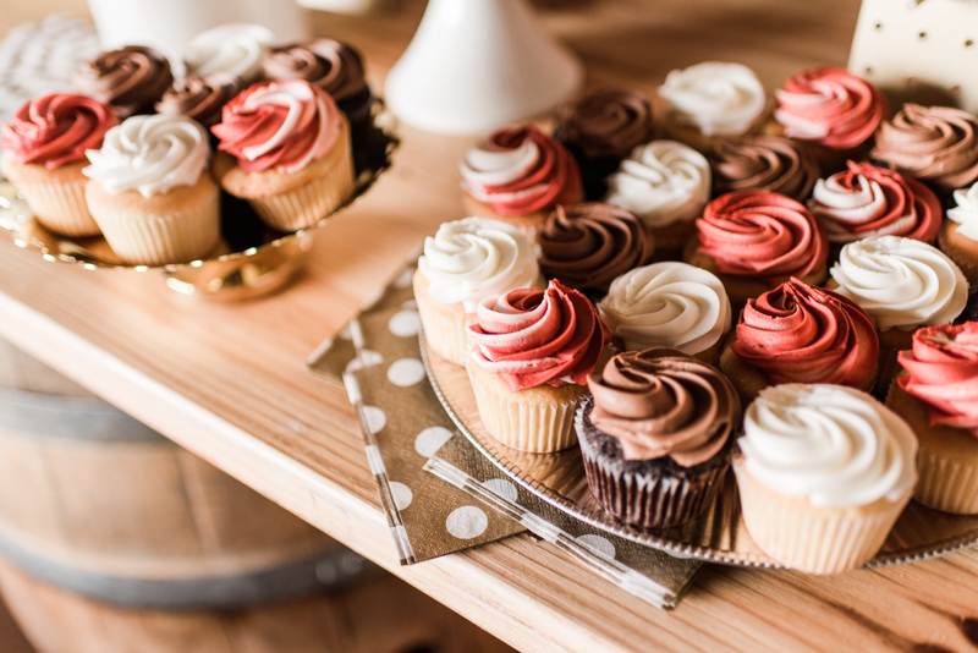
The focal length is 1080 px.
> Where along the depth axis is the chocolate frosted cupcake near (657, 435), counting from the camera? Roughly is fine. Reply in plain English.
Maybe 427 mm.
> Need to know how long the red swirled frosting near (807, 336) is before moving on. Roughly is fine. Reply in plain English.
Somewhere around 62 mm.
> How far apart, point to point, are the cupcake near (822, 475) and the chocolate cupcake base near (646, 479)? Roughly is fine. Reply in plain English.
Approximately 68 mm.
